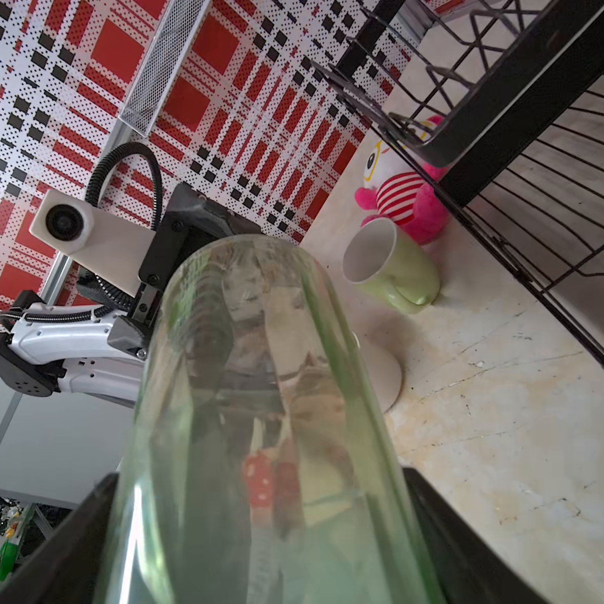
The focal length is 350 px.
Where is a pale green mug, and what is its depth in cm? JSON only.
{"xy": [389, 267], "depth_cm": 38.0}
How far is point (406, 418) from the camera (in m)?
0.399
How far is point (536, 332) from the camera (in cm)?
32.5
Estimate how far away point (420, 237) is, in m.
0.463
